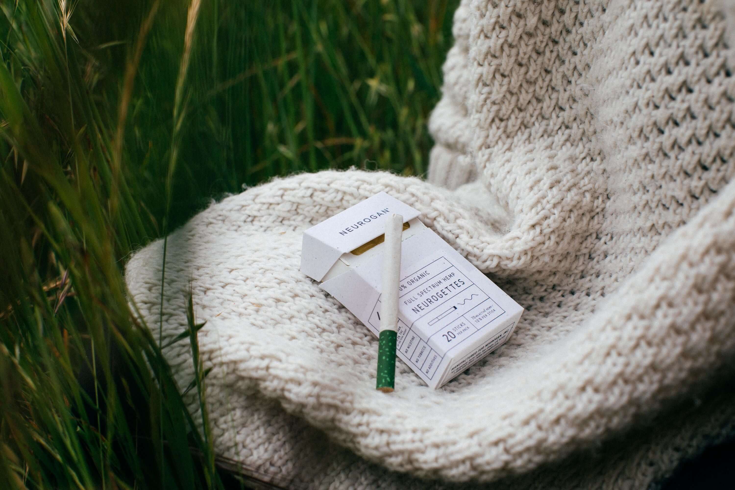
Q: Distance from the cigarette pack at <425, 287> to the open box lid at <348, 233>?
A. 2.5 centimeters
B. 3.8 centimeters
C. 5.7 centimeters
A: B. 3.8 centimeters
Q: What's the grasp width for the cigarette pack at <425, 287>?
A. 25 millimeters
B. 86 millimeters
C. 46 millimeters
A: C. 46 millimeters
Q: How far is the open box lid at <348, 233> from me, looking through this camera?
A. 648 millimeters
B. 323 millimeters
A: B. 323 millimeters
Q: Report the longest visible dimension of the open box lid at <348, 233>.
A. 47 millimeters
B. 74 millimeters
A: A. 47 millimeters
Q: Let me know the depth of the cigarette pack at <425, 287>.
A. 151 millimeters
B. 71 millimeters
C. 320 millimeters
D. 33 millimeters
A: C. 320 millimeters
